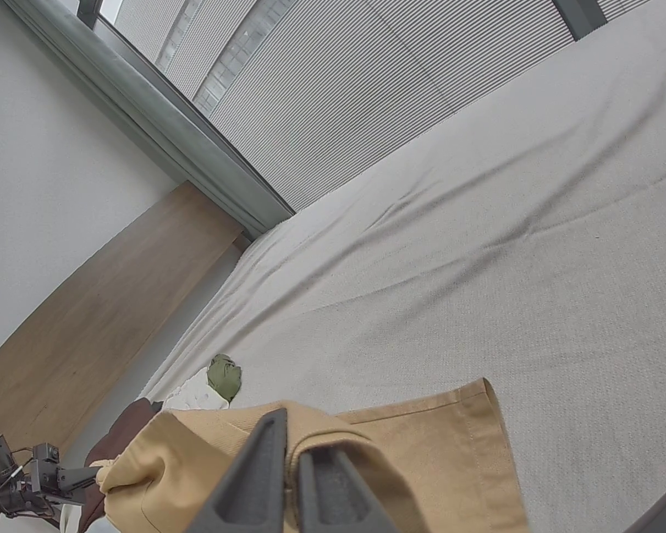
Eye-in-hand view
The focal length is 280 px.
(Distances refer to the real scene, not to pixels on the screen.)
distance from pixel (230, 351) to pixel (372, 217) is roughly 423 millimeters
Pixel (372, 217) appears at a camera distance of 600 millimeters.
The 3D distance between pixel (45, 264) and pixel (197, 40) comes to 1114 millimeters.
Pixel (241, 63) is at a depth of 957 millimeters.
The z-distance from the camera to pixel (143, 54) is 1001 millimeters.
Pixel (197, 40) has a depth from the camera of 918 millimeters.
